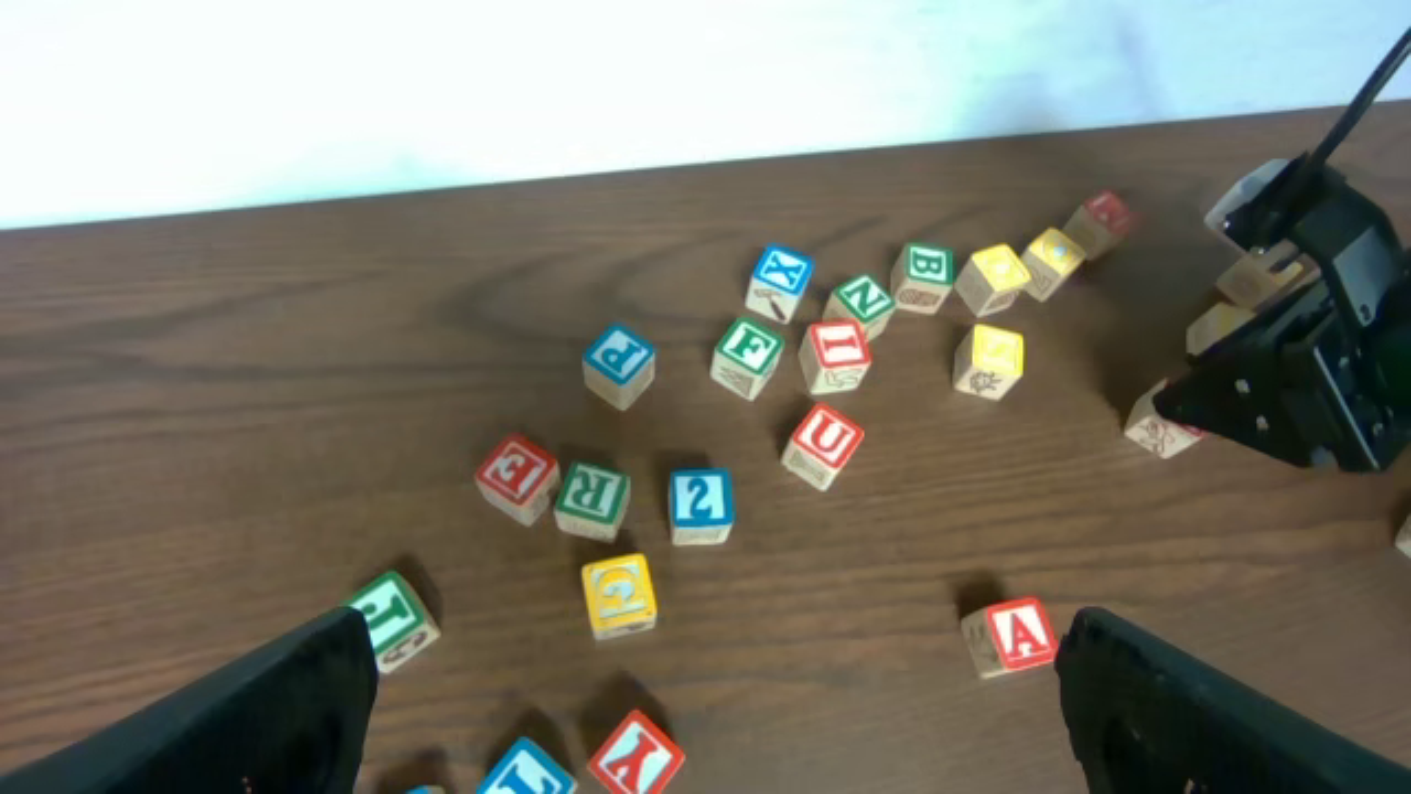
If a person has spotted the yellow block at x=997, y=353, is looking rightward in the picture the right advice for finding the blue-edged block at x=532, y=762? no
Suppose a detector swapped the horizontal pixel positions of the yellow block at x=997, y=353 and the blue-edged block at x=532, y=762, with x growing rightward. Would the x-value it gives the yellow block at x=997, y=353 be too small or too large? too small
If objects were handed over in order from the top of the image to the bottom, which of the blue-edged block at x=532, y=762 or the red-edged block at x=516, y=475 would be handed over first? the red-edged block
